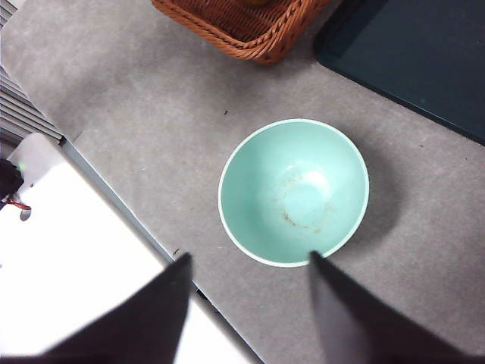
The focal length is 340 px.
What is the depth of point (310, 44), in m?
0.365
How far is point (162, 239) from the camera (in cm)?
35.4
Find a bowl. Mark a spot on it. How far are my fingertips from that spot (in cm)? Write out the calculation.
Where the fingertips would meet: pixel (251, 263), depth ≈ 12.3 cm
Bowl: pixel (293, 191), depth ≈ 32.1 cm
Ahead = object depth − fingertip depth = 32.1 − 12.3 = 19.8 cm
Right of the fingertips ≈ 4.1 cm
Down from the fingertips ≈ -2.0 cm
Total distance = √(ahead² + right² + down²) = √(19.8² + 4.1² + (-2.0)²) = 20.3 cm
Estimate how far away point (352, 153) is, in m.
0.252
